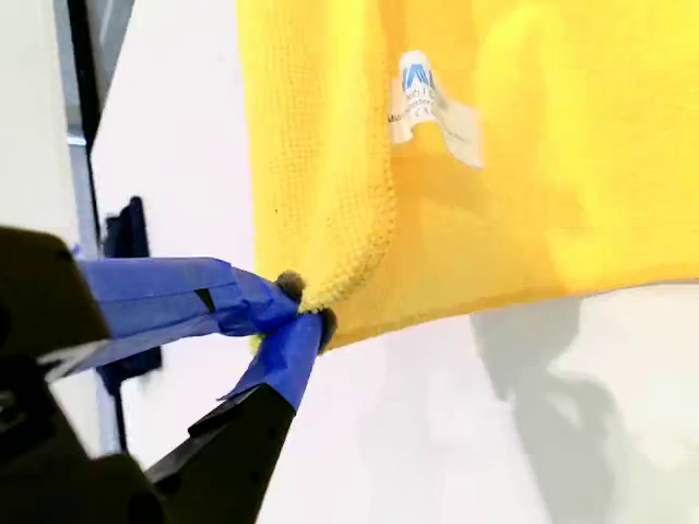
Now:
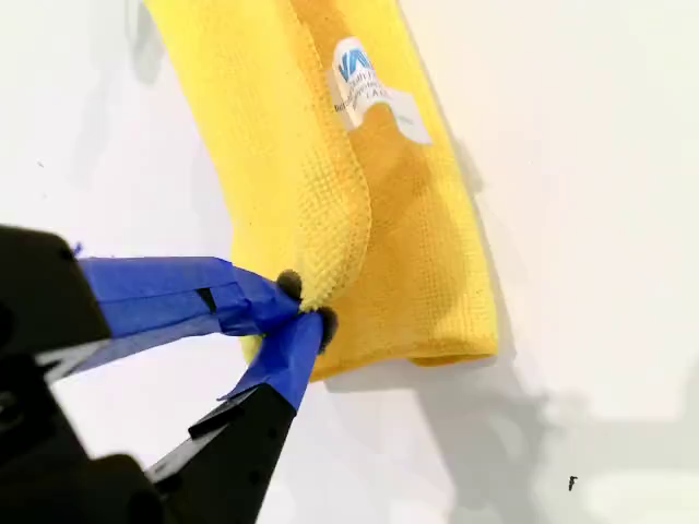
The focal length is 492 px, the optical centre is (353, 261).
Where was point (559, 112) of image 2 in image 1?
out of view
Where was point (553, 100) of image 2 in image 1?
out of view
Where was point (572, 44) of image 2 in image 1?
out of view
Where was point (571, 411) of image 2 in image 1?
out of view
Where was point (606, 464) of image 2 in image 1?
out of view
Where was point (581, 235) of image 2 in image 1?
out of view
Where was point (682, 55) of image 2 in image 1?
out of view
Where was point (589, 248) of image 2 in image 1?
out of view
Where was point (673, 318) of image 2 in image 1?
out of view
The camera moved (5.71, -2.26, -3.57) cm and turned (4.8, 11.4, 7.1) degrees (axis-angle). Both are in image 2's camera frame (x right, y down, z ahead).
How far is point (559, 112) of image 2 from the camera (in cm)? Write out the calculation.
Same point in image 1: out of view, so can't triangulate
Depth: about 17.8 cm
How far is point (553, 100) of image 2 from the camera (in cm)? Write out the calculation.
Same point in image 1: out of view, so can't triangulate
Depth: about 17.9 cm
